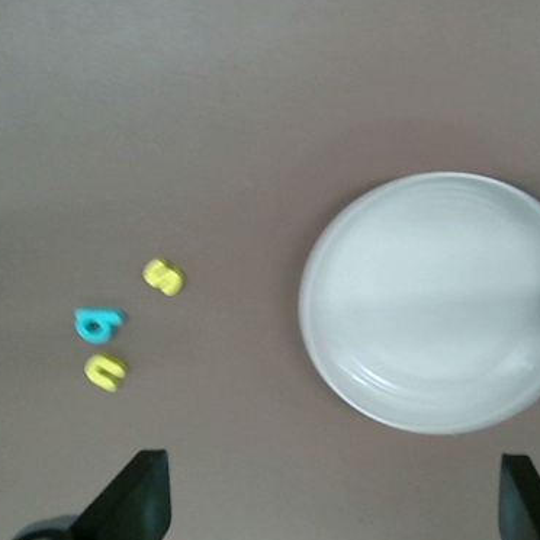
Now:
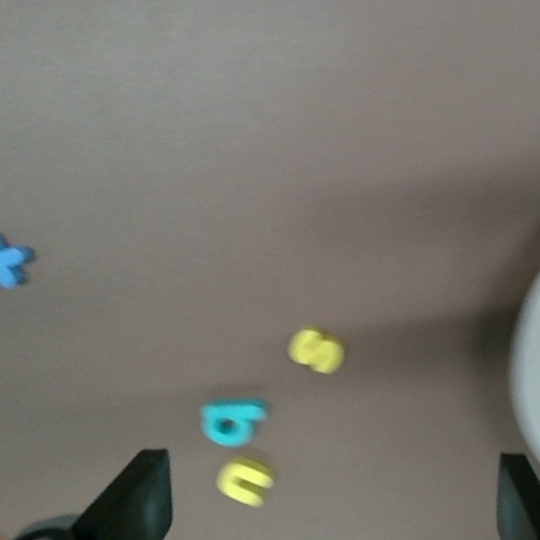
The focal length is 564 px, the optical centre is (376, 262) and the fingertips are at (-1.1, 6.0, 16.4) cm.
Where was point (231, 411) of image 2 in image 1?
[97, 316]
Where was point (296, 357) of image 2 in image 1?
[148, 280]
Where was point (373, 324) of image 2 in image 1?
[207, 261]
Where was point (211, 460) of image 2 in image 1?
[80, 353]
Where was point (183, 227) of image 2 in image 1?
[69, 172]
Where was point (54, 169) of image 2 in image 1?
out of view
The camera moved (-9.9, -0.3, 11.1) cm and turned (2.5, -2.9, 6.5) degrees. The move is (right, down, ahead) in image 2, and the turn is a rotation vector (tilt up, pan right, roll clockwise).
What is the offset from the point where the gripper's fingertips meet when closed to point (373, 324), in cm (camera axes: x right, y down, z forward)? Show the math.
In image 1: (207, 261)
Lens distortion: small
With the camera's turn undone = (207, 261) rotated by (-2.5, 2.9, -6.5) degrees = (240, 303)
Disparity in x = 240 - 373 = -133 px
Pixels from centre = 240 - 376 = -136 px
Depth = (focal length * move right - pixels from centre * move ahead) / disparity = (564 * (-9.9) - (-136) * 11.1) / (-133) = (-5583.6 - (-1509.6)) / (-133) = -4074 / (-133) = 30.6 cm
Right of the camera = (x - centre x) * depth / focal length = (373 - 376) * 30.6 / 564 = -0.2 cm
Down from the camera = (y - centre y) * depth / focal length = (324 - 262) * 30.6 / 564 = 3.4 cm
Offset = (right, down, depth) - fingertips = (-0.2, 3.4, 30.6) - (-1.1, 6.0, 16.4) = (0.9, -2.6, 14.2) cm
If I closed now, would that point be between the fingertips? no
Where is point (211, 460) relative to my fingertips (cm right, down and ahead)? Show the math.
In image 1: (80, 353)
Lens distortion: small
With the camera's turn undone = (80, 353) rotated by (-2.5, 2.9, -6.5) degrees = (126, 407)
Disparity in x = 126 - 211 = -85 px
Pixels from centre = 126 - 376 = -250 px
Depth = (focal length * move right - pixels from centre * move ahead) / disparity = (564 * (-9.9) - (-250) * 11.1) / (-85) = (-5583.6 - (-2775)) / (-85) = -2808.6 / (-85) = 33.0 cm
Right of the camera ≈ -9.7 cm
Down from the camera ≈ 11.7 cm
Offset = (right, down, depth) - fingertips = (-9.7, 11.7, 33.0) - (-1.1, 6.0, 16.4) = (-8.6, 5.7, 16.6) cm
If I closed now, would that point be between the fingertips? no
